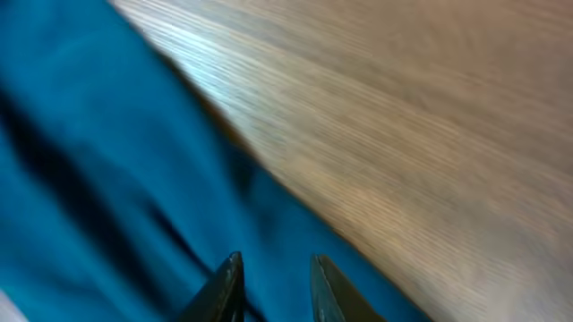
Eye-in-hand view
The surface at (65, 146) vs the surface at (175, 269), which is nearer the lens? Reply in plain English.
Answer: Weighing the surface at (65, 146) against the surface at (175, 269) for camera distance, the nearer is the surface at (175, 269).
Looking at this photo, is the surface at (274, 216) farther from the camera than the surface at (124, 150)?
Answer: no
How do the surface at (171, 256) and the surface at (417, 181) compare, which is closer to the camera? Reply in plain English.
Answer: Comparing the surface at (171, 256) and the surface at (417, 181), the smaller distance from the camera belongs to the surface at (417, 181).
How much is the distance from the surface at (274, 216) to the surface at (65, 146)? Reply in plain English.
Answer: In the real scene, the surface at (274, 216) and the surface at (65, 146) are separated by 6.3 in, point to point.
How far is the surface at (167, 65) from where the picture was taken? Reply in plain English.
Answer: The camera sees the surface at (167, 65) at a depth of 7.6 in.
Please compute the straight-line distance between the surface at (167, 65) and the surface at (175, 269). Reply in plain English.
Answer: As the crow flies, the surface at (167, 65) to the surface at (175, 269) is 5.2 in.
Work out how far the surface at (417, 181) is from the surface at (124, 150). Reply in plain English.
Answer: The 3D distance between the surface at (417, 181) and the surface at (124, 150) comes to 7.1 in.
